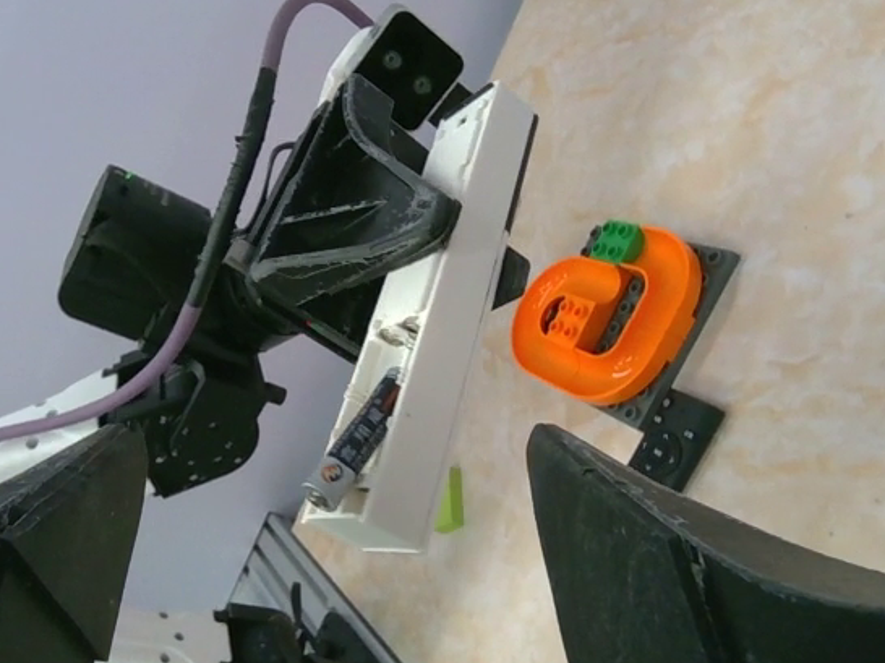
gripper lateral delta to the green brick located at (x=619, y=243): right by 19.4 centimeters
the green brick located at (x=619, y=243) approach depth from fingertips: 28.9 centimeters
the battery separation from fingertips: 2.6 centimeters
